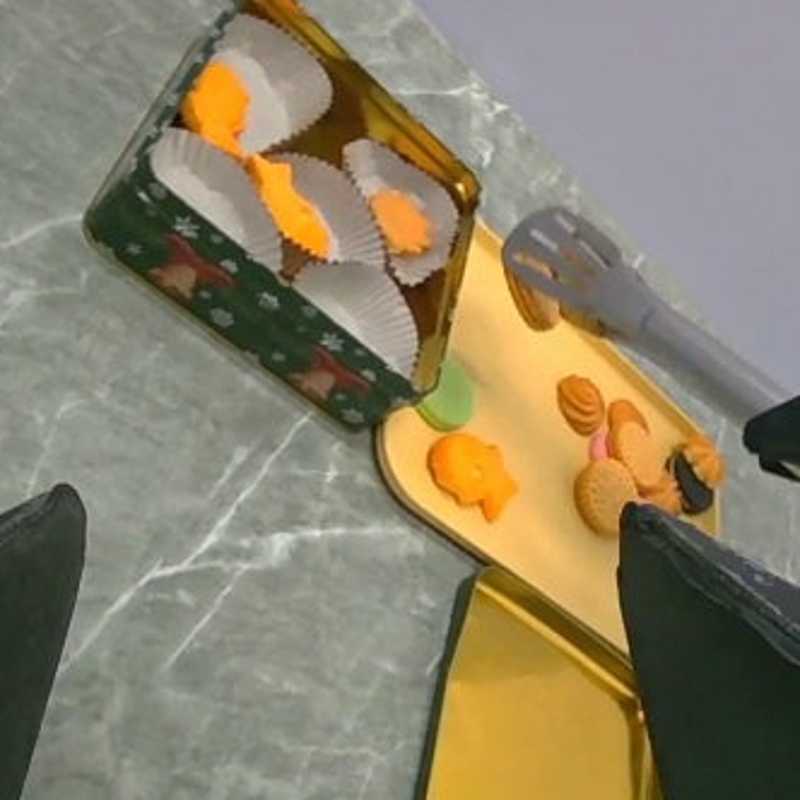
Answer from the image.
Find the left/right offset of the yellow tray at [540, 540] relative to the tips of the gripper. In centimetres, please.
9.4 centimetres to the right or so.
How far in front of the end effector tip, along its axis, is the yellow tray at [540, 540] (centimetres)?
Close to 20.9 centimetres.
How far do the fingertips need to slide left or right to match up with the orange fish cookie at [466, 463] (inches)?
From here, 1.8 inches to the right.
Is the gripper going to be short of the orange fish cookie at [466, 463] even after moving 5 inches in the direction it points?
Yes.
